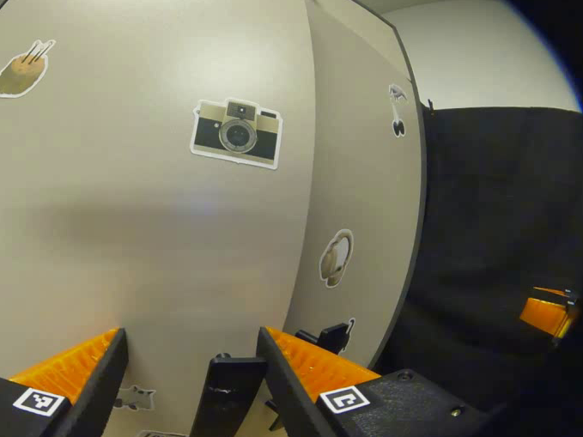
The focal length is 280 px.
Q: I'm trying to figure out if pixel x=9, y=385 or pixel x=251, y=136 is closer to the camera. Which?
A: Pixel x=9, y=385
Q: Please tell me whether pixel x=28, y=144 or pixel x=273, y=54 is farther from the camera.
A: Pixel x=273, y=54
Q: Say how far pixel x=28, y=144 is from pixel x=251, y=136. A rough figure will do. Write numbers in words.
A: Eleven centimetres
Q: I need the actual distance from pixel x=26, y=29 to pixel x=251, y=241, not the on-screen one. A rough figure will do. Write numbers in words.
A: Nineteen centimetres
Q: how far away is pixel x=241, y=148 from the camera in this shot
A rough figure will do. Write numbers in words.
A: Thirteen centimetres
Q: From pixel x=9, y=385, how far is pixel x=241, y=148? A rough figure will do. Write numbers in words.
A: Fifteen centimetres
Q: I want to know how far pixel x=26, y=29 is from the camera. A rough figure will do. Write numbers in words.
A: Six centimetres
